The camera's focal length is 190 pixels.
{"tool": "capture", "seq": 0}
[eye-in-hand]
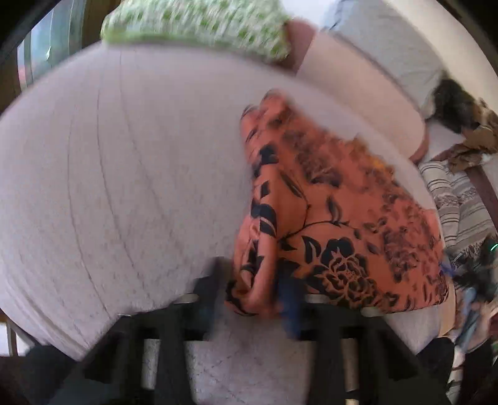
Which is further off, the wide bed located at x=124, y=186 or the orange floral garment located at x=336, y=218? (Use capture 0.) the orange floral garment
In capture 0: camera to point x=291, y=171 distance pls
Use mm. 137 millimeters
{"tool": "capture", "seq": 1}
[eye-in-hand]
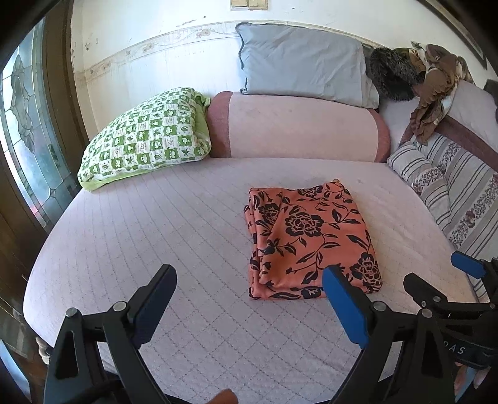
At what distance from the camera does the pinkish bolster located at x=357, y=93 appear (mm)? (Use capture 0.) 470 millimeters
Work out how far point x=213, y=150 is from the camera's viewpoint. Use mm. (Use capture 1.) 688 millimeters
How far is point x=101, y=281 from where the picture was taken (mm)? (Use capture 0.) 83 millimeters
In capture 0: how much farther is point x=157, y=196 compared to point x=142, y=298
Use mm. 32 millimeters
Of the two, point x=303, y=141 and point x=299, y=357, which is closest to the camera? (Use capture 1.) point x=299, y=357
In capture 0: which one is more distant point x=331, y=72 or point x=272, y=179 point x=331, y=72
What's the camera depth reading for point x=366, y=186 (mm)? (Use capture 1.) 512 millimeters
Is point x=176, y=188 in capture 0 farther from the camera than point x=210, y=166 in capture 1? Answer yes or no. no
